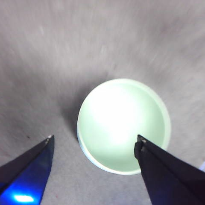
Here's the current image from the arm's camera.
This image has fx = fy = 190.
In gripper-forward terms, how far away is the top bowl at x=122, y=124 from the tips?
Around 210 mm to go.
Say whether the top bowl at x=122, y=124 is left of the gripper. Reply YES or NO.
NO
